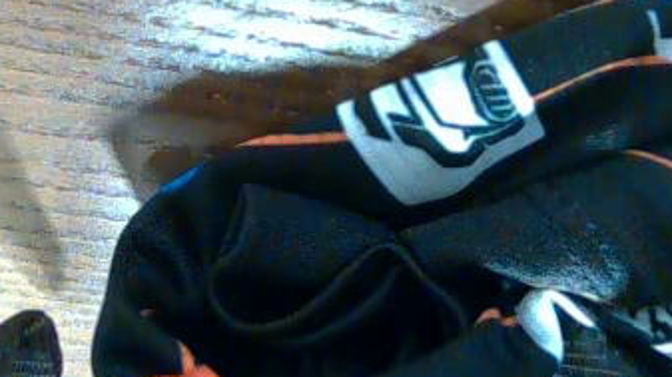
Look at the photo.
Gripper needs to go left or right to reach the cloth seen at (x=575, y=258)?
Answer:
right
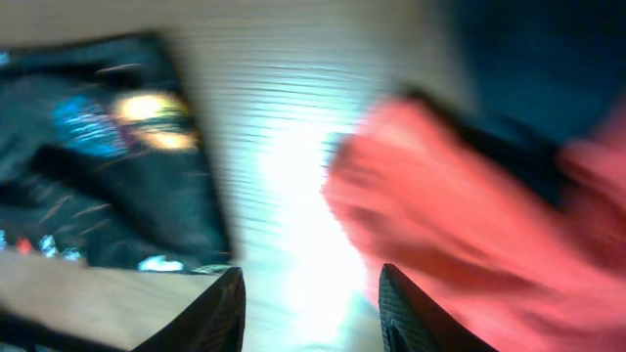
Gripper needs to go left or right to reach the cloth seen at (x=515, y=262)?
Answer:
right
